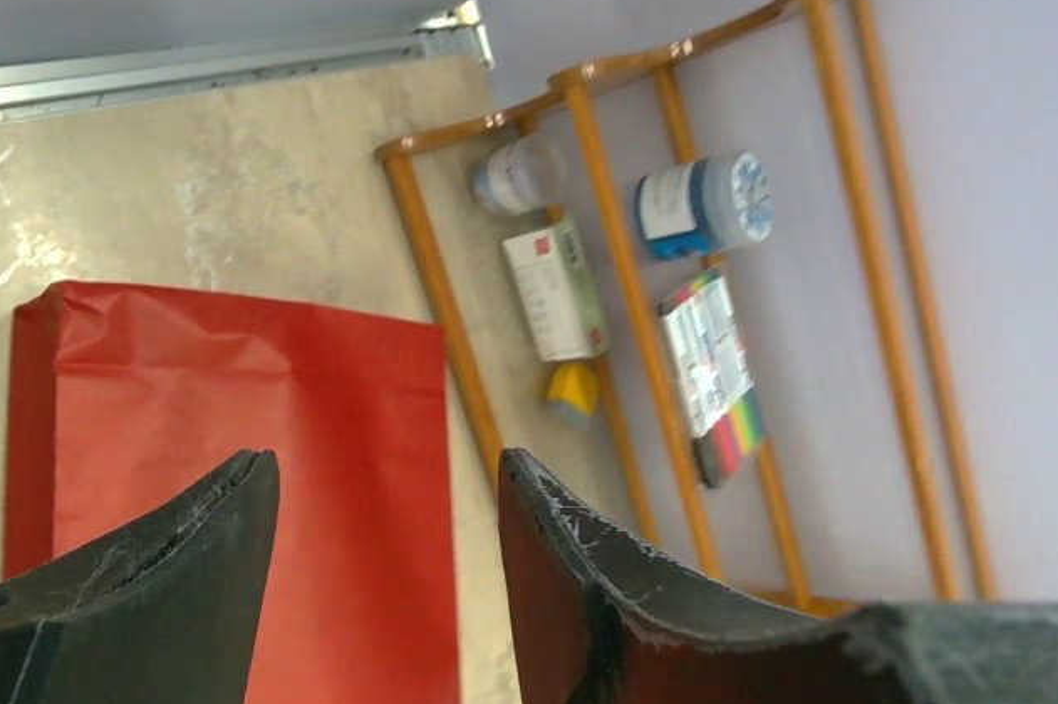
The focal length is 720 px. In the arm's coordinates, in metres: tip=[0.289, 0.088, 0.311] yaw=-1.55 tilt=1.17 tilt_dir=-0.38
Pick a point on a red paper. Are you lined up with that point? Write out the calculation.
Red paper: at (168, 377)
Spot straight below the gripper: (48, 462)
Offset right in the image ≈ 0.047 m
Offset up in the image ≈ 0.041 m
Image right, in the arm's axes = (cos(yaw), sin(yaw)) = (cos(-1.55), sin(-1.55)) = (0.021, -1.000)
Image up, in the arm's axes = (-sin(yaw), cos(yaw)) = (1.000, 0.021)
Move = offset right · image right + offset up · image up = 0.047 · (0.021, -1.000) + 0.041 · (1.000, 0.021) = (0.042, -0.046) m
Goal = tip + move = (0.289, 0.088) + (0.042, -0.046) = (0.331, 0.042) m
Length of the move = √(0.042² + (-0.046)²) = 0.062 m
Lined up (within 0.02 m)? 0.062 ≥ 0.02, so no
